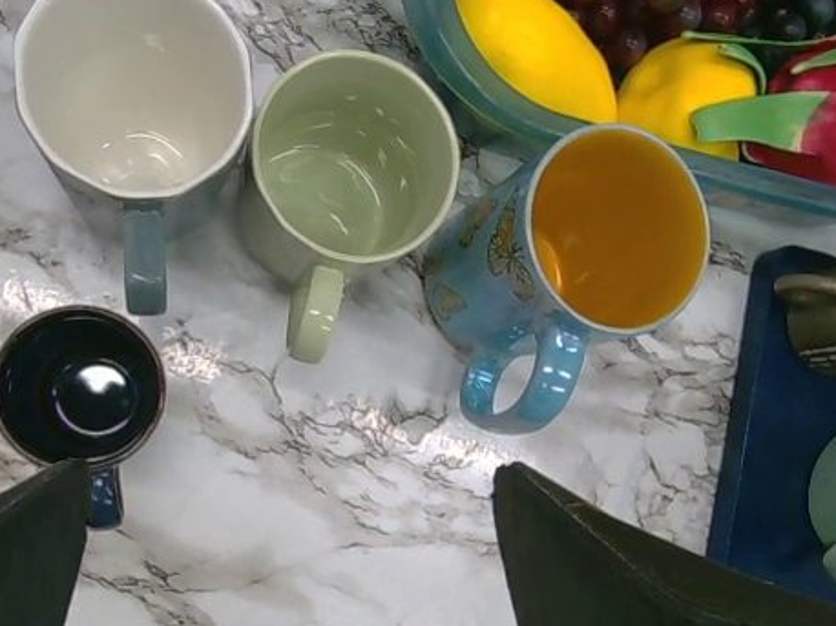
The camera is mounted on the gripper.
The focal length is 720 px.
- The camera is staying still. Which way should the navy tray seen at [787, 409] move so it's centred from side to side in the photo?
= left
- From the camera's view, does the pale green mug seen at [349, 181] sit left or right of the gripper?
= right
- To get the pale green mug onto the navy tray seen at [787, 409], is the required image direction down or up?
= down
